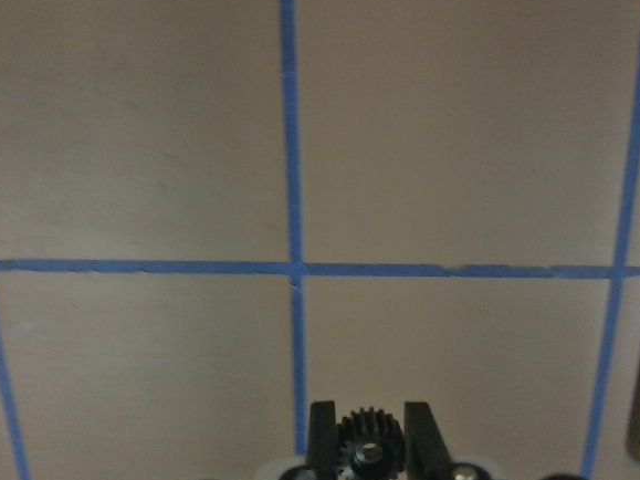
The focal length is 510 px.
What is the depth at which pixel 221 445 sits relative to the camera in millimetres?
429

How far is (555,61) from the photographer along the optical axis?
0.341 metres

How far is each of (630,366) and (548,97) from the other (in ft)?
0.730

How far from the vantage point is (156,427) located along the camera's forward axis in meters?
0.427

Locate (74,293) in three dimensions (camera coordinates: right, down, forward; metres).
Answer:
(-0.187, 0.041, 0.396)

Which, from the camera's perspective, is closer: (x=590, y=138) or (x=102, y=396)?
(x=590, y=138)

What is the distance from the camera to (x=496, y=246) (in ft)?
1.233

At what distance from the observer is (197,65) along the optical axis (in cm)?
34.9

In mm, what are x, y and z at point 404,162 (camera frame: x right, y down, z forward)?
(59, -55, 362)

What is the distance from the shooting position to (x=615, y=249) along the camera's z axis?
1.227 ft

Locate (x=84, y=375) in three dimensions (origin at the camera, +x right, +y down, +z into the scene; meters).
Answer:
(-0.189, 0.109, 0.415)

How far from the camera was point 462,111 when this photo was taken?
35.2cm

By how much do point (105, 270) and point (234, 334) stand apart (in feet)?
0.355

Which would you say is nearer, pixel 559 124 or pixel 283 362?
pixel 559 124

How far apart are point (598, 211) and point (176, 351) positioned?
33.5 cm

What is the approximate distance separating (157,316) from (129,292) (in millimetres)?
28

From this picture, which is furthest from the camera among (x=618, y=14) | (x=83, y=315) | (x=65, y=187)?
(x=83, y=315)

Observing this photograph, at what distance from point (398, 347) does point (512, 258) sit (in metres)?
0.110

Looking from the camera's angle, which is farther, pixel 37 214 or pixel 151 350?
pixel 151 350

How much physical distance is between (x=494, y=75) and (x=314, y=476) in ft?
1.007

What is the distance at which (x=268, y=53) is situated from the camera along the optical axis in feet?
1.133

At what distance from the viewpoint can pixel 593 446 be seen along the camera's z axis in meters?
0.419

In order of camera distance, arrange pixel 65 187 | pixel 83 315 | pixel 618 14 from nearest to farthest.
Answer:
pixel 618 14 → pixel 65 187 → pixel 83 315
